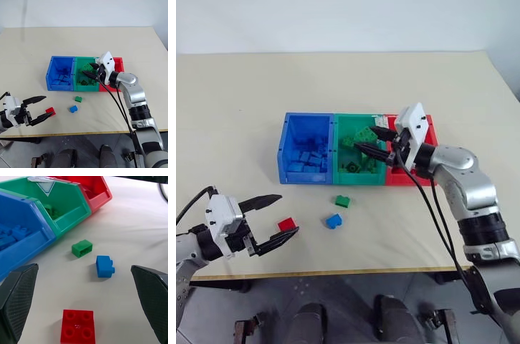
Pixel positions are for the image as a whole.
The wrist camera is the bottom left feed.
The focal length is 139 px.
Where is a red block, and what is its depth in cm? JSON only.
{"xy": [78, 330], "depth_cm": 12.6}
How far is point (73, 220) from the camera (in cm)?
25.6
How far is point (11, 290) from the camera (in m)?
0.06
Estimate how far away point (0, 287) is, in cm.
6.6
